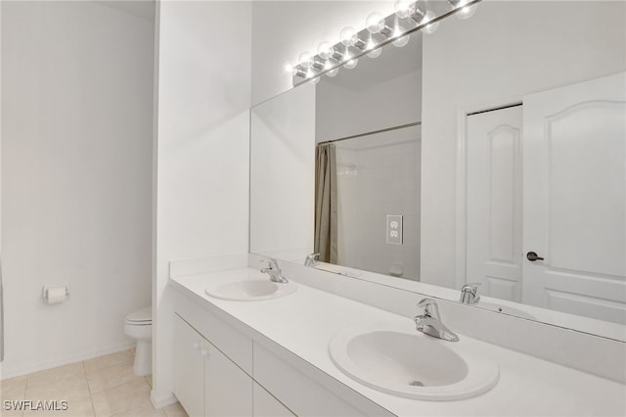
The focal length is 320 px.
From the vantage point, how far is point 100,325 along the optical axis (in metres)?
2.48

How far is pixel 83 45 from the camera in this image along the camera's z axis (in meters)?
2.38

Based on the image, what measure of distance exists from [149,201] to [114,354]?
123 cm

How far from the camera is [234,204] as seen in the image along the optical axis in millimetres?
2162

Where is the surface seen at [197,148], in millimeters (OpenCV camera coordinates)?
(-721, -374, 1980)

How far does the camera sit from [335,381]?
797mm

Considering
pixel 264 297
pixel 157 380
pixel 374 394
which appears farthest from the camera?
pixel 157 380

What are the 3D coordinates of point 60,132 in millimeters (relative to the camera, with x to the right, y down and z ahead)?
(-1827, -548, 2301)

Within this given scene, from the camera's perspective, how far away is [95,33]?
2.42 metres

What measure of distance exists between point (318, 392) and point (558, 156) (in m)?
0.96

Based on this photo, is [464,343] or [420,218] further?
[420,218]

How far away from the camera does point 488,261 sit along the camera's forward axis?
1.08m

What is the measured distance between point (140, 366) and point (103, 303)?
2.08 ft

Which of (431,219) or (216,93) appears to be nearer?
(431,219)

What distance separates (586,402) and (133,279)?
284 cm

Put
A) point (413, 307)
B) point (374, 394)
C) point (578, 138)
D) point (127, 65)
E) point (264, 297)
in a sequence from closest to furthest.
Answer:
point (374, 394), point (578, 138), point (413, 307), point (264, 297), point (127, 65)

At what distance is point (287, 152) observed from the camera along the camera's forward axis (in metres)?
1.97

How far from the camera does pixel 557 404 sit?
708 mm

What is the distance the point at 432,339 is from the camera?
102cm

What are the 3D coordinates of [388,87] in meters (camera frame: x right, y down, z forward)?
(0.33, -0.52, 1.38)

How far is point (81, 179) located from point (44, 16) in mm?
1153

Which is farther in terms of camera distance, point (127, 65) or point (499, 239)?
point (127, 65)

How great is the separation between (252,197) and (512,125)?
1.61 m
